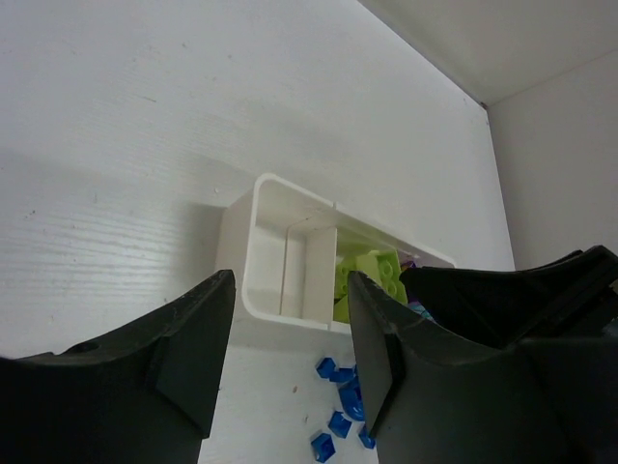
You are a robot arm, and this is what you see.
(1) Can you measure the point at (178, 48) to the point at (338, 175) (cm)? No need to be exact.
Solution: 19
(2) For this image, determine the depth of the point at (340, 214). Answer in cm. No need to be exact.
Solution: 30
(3) Need to know if the point at (220, 120) is further from the camera than the point at (594, 179).
Solution: no
(4) Is the point at (178, 48) farther from the camera than the point at (280, 21), or is it the other way around?
Solution: point at (280, 21)
(5) The point at (338, 175) is less than 96 cm from camera, true?
Solution: yes
(6) I want to know how far the point at (262, 377) is from the camera. Answer in cm. No need to be exact.
Solution: 29
